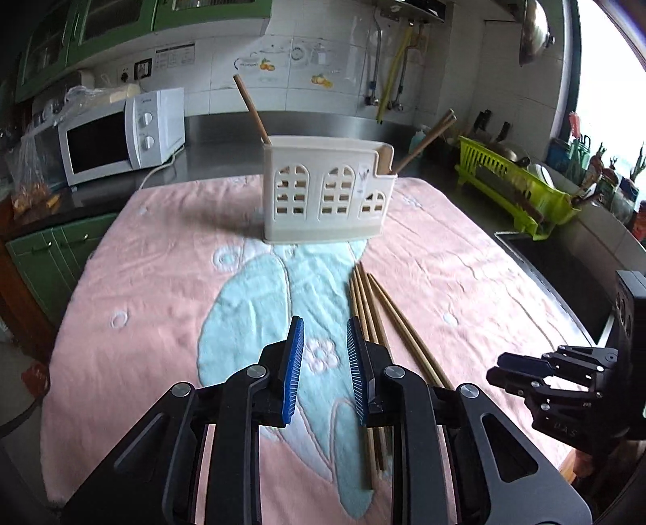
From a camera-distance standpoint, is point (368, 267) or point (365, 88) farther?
point (365, 88)

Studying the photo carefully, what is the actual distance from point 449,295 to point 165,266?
0.39m

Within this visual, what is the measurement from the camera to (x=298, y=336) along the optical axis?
10.8 cm

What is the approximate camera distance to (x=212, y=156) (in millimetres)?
706

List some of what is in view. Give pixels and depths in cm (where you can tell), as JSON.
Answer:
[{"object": "lime-green dish rack", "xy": [517, 190], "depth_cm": 55.8}, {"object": "white microwave", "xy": [121, 137]}]

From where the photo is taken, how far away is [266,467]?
0.14 meters

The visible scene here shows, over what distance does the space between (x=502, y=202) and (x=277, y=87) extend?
95.7 cm

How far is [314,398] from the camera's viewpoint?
195 mm

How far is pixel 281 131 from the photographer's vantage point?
3.160 ft

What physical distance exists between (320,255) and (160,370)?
24.6cm

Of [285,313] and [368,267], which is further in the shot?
[368,267]

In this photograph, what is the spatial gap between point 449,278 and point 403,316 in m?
0.12

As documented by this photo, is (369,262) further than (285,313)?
Yes

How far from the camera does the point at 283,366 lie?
8.3cm

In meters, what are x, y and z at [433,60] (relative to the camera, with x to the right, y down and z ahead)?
(0.517, -0.956, 0.811)

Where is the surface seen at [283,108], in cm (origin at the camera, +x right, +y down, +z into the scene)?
(-17.9, -65.5, 91.6)

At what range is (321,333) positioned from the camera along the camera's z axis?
9.84 inches

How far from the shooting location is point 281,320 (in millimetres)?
255
